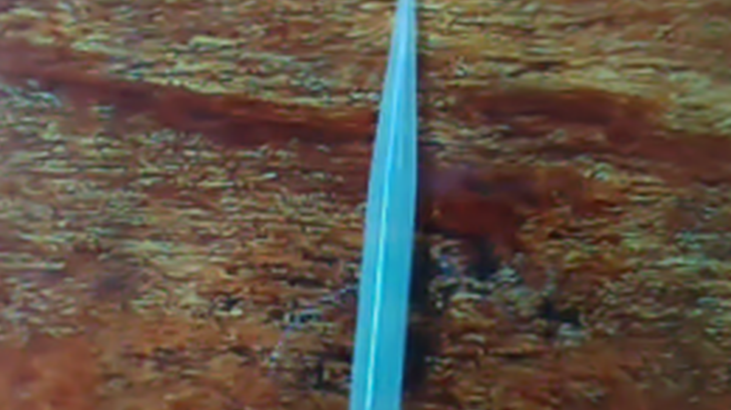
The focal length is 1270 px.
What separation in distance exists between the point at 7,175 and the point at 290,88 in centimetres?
6.2

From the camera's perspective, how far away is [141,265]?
264 mm

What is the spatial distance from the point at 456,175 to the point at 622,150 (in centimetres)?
3.4

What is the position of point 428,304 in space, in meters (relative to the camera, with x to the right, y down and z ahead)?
(0.013, 0.021, 0.263)

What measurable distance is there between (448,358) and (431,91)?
56 mm

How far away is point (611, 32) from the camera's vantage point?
26.3 cm

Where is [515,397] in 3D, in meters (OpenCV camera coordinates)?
(0.031, 0.040, 0.263)

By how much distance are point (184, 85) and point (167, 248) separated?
0.034m

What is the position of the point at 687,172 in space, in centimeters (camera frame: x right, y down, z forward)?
(6.6, -0.7, 26.2)

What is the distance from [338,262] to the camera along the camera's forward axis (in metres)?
0.263

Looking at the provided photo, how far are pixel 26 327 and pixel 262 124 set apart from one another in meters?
0.065

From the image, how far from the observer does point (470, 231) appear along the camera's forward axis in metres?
0.263

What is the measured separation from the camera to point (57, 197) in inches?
10.41

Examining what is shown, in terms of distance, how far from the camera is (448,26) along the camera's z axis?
264 millimetres

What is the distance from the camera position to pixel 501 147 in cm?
26.3

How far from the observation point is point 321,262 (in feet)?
0.864

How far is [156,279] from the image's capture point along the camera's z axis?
26.4 centimetres
